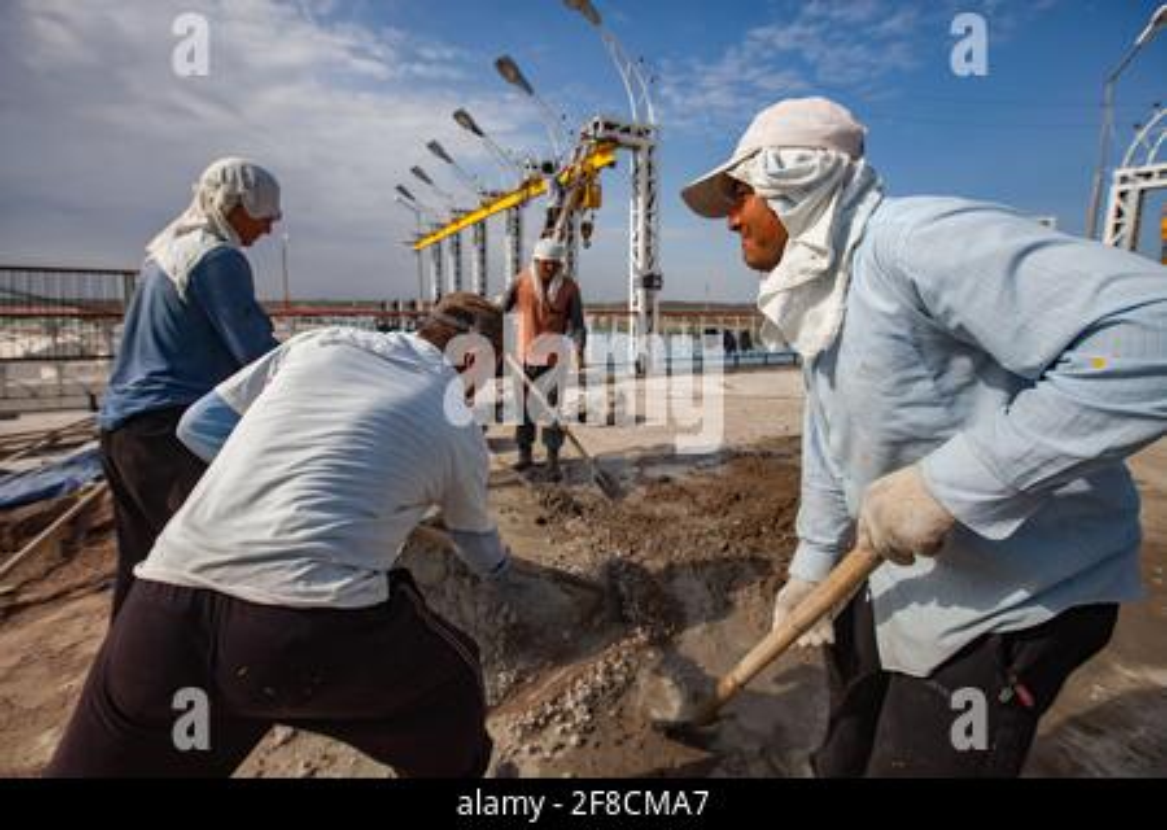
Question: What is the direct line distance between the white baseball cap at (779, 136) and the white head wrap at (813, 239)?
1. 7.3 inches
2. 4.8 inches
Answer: 1

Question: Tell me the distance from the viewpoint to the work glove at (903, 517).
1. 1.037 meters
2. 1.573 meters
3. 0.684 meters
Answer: 1

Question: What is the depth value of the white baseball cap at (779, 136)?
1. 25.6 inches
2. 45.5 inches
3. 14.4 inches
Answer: 2

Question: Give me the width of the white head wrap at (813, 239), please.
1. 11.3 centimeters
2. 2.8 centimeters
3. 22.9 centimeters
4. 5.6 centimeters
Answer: 3

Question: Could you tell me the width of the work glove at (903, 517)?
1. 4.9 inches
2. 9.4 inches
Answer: 1

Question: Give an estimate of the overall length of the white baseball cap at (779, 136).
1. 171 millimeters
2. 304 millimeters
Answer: 2

